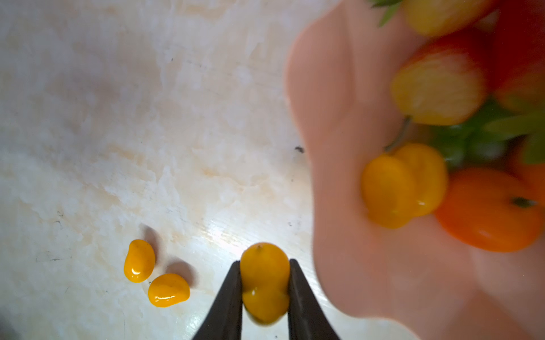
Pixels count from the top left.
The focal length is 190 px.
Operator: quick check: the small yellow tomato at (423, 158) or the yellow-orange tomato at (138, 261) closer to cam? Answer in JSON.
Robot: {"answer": "small yellow tomato"}
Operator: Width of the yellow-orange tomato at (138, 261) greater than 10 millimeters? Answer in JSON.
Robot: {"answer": true}
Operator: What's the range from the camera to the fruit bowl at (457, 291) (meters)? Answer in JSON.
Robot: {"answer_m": 0.107}
